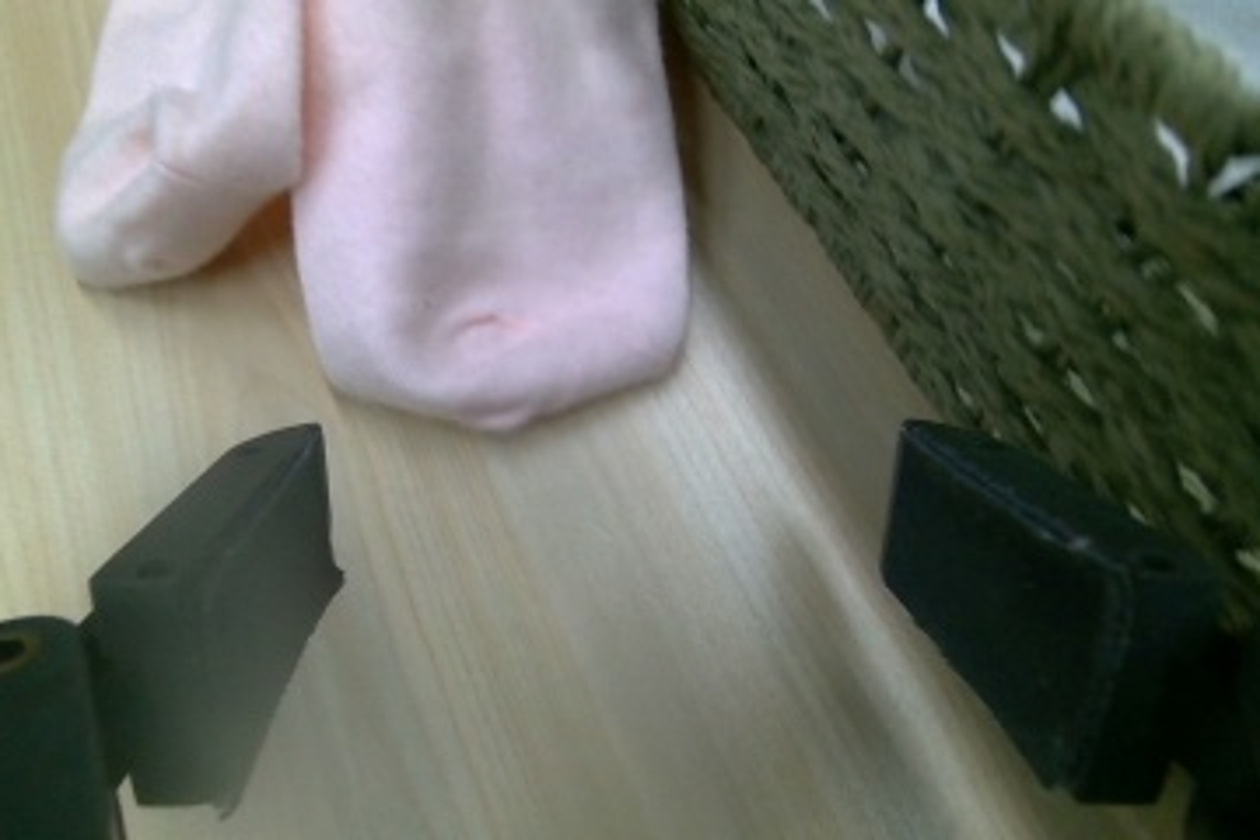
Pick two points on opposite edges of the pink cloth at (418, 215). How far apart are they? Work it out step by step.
Physical span ≈ 12.3 cm
Edge pixels: (61, 215), (680, 215)
Span in the image = 680 - 61 = 619 px
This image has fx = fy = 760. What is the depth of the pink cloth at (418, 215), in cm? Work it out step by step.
Depth = focal length * physical span / span in the image = 760 * 12.3 / 619 = 15.1 cm
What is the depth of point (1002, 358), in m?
0.11
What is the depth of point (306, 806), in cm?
13.4
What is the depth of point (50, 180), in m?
0.18
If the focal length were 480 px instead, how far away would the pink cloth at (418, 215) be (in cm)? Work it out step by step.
Depth = focal length * physical span / span in the image = 480 * 12.3 / 619 = 9.5 cm
